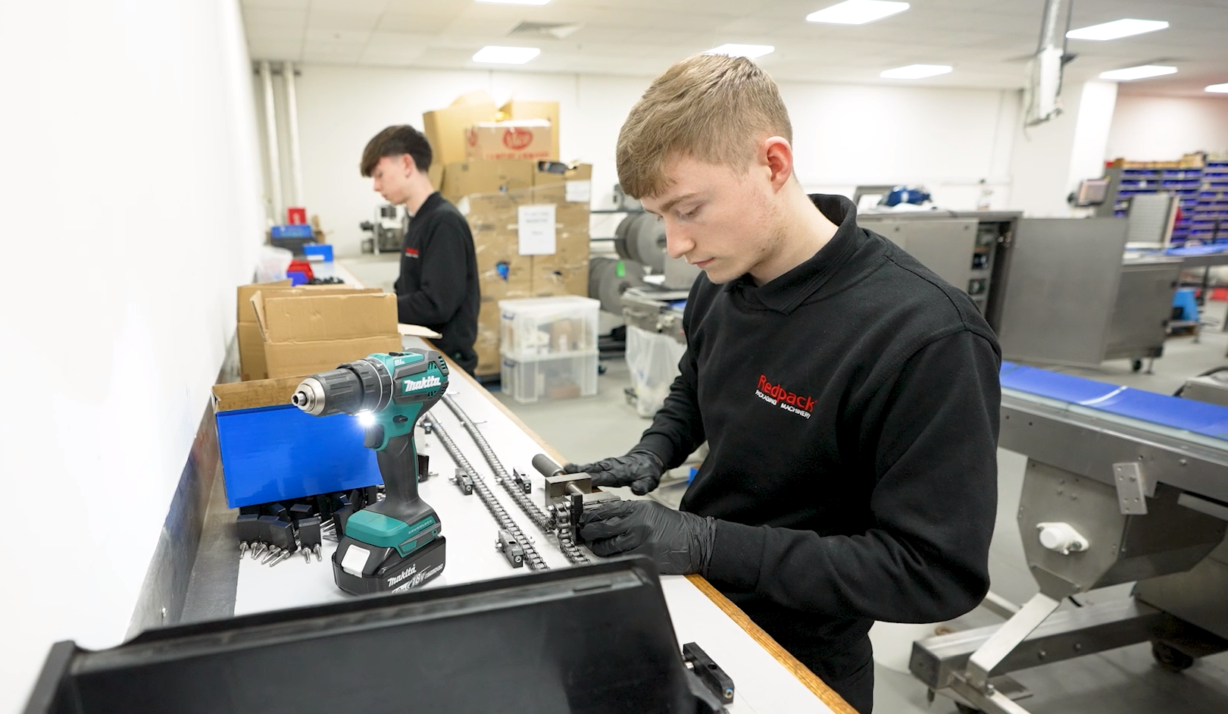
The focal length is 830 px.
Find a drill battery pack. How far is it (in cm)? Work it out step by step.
Position in the image: (395, 571)
Opposite edges: (338, 587), (445, 558)
Size in pixels = √((445 - 338)² + (587 - 558)²) = 111 px
Real size ≈ 11.9 cm
Distance from the camera = focal length × real size / size in pixels = 830 × 11.9 / 111 = 89.0 cm
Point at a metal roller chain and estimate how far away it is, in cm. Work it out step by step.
Position in the image: (512, 488)
Opposite edges: (443, 395), (577, 562)
Size in pixels = √((577 - 443)² + (562 - 395)²) = 214 px
Real size ≈ 28.2 cm
Distance from the camera = focal length × real size / size in pixels = 830 × 28.2 / 214 = 109.4 cm
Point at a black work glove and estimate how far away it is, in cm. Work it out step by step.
Position in the image: (651, 535)
Opposite edges: (579, 520), (711, 547)
Size in pixels = √((711 - 579)² + (547 - 520)²) = 135 px
Real size ≈ 15.2 cm
Distance from the camera = focal length × real size / size in pixels = 830 × 15.2 / 135 = 93.5 cm
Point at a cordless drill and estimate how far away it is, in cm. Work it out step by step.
Position in the image: (389, 423)
Opposite edges: (379, 354), (393, 590)
Size in pixels = √((393 - 379)² + (590 - 354)²) = 236 px
Real size ≈ 25.4 cm
Distance from the camera = focal length × real size / size in pixels = 830 × 25.4 / 236 = 89.3 cm
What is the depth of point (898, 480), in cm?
83.0
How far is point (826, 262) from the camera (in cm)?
93.4
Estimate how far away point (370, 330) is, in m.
1.282
